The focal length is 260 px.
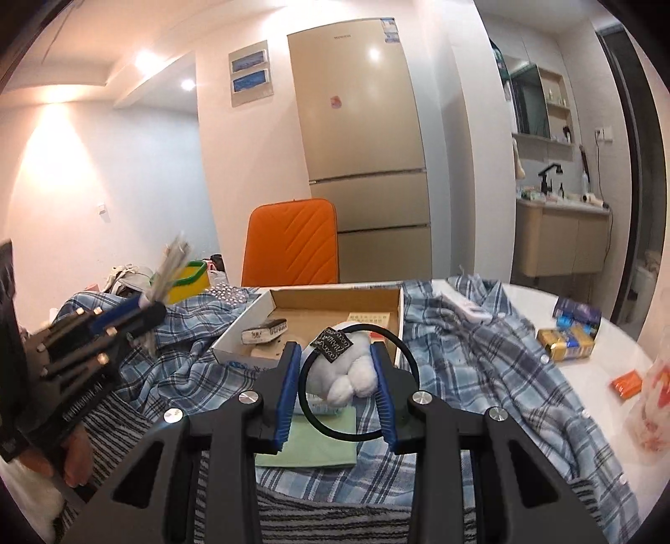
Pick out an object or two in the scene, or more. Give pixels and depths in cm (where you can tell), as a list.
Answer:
- open cardboard box [330, 299]: 44.2 cm
- black ring [404, 356]
- white plush toy [349, 372]: 11.0 cm
- blue plaid shirt [481, 356]: 27.2 cm
- green sheet [314, 443]: 20.4 cm

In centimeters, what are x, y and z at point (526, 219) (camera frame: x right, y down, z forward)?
(101.1, -33.0, 105.2)

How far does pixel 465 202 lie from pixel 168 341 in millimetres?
1385

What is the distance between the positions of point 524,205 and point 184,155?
3623 millimetres

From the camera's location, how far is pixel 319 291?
1.453 feet

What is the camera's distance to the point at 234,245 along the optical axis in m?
1.84

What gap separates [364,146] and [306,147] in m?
0.25

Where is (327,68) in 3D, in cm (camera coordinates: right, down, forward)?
(-3.4, -95.0, 84.8)

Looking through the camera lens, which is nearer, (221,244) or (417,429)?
(417,429)

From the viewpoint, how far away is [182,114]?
2465 millimetres

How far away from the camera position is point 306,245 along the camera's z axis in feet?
2.42

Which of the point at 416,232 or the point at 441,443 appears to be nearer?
the point at 441,443

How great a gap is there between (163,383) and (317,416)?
20.3cm

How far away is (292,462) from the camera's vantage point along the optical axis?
18.7 cm

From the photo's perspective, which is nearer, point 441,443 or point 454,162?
point 441,443

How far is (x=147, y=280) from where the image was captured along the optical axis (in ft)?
1.68

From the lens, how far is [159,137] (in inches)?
87.94

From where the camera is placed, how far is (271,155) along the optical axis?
152.6cm
